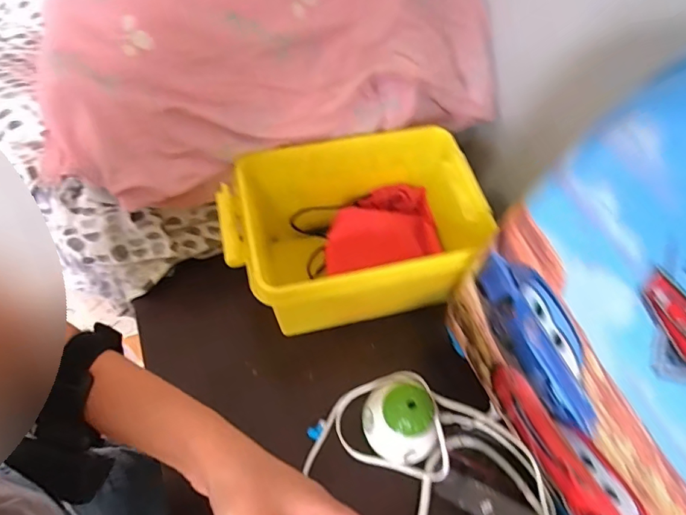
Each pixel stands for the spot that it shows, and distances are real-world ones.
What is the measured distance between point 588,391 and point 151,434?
30.0 cm

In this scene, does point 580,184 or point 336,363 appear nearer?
point 580,184

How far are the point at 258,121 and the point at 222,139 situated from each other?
46mm

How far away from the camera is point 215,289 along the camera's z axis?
0.726 meters

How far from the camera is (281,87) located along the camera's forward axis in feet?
1.793

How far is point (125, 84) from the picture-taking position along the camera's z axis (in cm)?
50.3

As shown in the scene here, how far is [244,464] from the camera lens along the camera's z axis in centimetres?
28.6

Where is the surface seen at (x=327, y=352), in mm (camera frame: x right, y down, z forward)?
(-25, 147, 738)

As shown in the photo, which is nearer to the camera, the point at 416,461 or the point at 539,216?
the point at 539,216

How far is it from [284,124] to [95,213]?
0.853 ft

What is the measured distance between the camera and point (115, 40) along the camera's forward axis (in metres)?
0.504

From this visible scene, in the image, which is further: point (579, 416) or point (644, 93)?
point (579, 416)

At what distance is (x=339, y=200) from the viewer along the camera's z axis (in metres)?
0.658

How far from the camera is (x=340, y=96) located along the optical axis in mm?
547

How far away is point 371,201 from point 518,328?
31.1 cm

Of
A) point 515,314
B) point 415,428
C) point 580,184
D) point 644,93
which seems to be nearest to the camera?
point 644,93

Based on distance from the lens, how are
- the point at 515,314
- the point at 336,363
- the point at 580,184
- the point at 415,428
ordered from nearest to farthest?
the point at 580,184 < the point at 515,314 < the point at 415,428 < the point at 336,363

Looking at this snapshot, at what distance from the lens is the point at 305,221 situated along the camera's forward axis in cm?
67.2

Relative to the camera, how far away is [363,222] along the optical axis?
1.986 feet

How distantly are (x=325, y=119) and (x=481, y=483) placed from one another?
444 mm

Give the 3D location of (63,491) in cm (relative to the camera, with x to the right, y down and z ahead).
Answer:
(-17.5, 14.6, 29.7)

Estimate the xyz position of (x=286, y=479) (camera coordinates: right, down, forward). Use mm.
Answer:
(-35, 137, 293)

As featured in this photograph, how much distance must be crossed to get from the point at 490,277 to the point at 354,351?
35.8 cm
